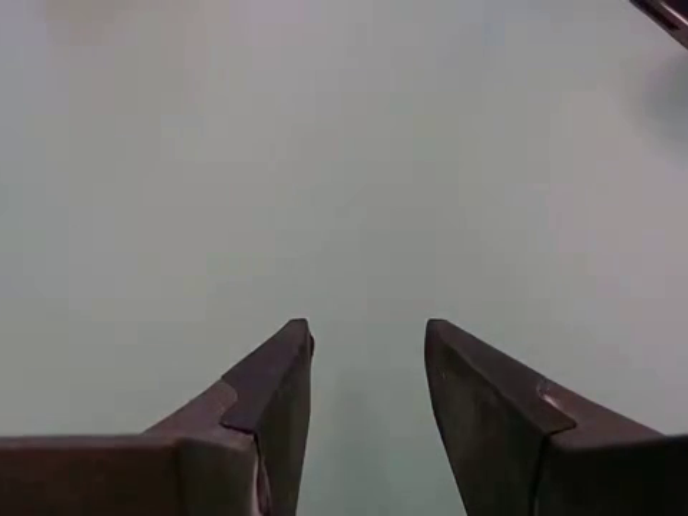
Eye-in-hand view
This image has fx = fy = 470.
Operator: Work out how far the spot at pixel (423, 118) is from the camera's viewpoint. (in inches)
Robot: The depth is 8.8 inches.
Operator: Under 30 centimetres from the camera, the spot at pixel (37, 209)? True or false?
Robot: True.
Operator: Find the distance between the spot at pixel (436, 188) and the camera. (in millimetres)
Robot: About 199 millimetres from the camera.
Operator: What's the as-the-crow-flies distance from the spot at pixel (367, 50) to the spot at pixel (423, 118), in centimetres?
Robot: approx 6.0 centimetres
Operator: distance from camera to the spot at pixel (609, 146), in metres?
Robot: I'd estimate 0.217 metres.
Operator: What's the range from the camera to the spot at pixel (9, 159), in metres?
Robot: It's 0.199 metres away.
